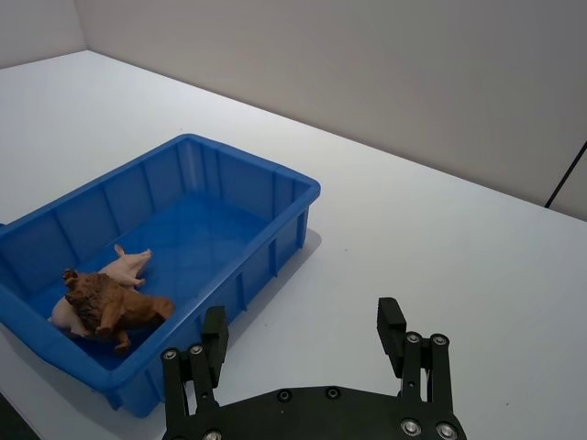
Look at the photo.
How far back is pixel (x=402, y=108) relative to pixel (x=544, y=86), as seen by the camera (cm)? 10.6
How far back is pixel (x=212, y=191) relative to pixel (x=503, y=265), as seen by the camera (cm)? 5.6
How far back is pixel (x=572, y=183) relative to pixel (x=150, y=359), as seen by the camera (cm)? 22.6
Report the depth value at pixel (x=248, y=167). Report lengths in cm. 37.5
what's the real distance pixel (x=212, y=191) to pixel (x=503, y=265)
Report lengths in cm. 32.8
